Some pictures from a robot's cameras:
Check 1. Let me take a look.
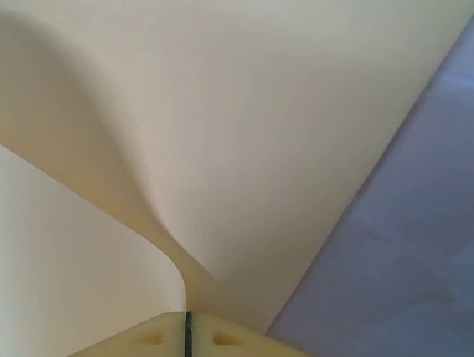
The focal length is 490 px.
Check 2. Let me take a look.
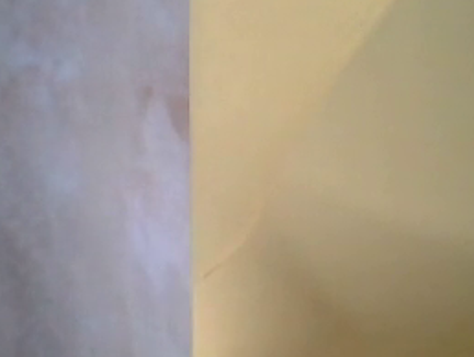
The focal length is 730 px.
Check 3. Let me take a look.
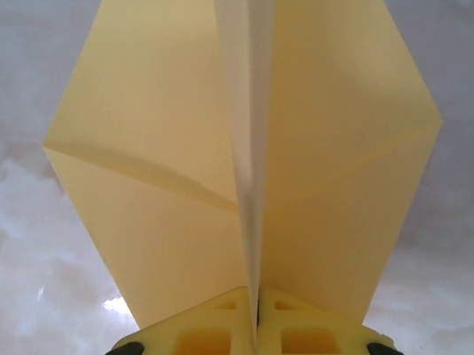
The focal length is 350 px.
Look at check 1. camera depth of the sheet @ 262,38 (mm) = 91
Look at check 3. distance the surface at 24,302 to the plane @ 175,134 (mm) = 117
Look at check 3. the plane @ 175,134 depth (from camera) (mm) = 92
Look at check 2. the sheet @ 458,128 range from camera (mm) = 63
